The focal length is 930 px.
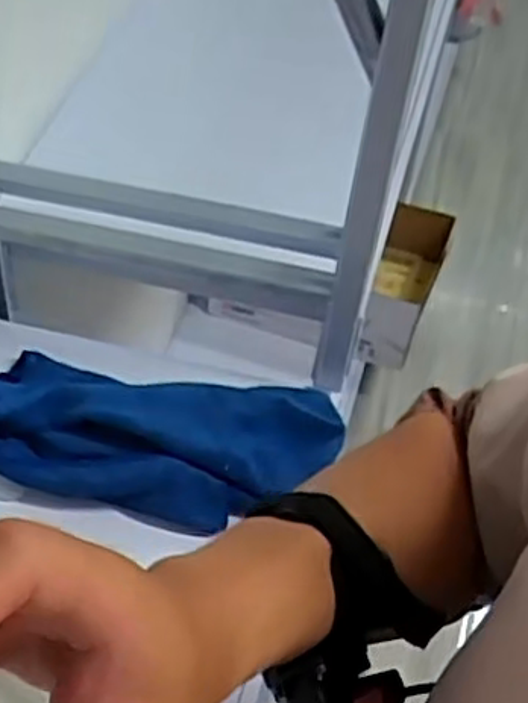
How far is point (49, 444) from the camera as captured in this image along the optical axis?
760mm

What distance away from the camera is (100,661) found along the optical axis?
245 mm

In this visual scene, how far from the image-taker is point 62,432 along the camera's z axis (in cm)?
75.9

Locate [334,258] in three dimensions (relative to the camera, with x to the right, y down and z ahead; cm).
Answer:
(5.8, -7.6, 85.0)

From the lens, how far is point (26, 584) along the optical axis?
211 mm

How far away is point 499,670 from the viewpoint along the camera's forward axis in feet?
1.05

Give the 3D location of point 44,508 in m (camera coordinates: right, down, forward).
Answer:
(-0.182, 0.129, 0.749)

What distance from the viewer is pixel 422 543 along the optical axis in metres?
0.45

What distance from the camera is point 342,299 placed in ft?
2.74

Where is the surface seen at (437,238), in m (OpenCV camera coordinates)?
(0.386, -0.242, 2.265)

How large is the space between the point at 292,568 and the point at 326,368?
20.80 inches

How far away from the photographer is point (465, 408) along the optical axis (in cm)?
47.3

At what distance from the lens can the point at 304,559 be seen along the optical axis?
0.35m
